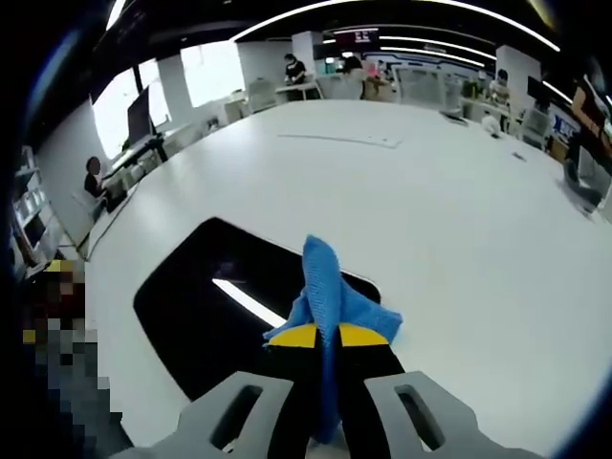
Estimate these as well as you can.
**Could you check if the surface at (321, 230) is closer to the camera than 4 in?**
No

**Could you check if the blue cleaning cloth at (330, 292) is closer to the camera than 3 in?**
No

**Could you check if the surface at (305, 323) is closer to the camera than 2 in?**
No

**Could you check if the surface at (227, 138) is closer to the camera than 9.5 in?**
No

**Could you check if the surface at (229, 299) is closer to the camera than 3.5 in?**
No

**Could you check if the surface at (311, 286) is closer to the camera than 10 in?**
Yes

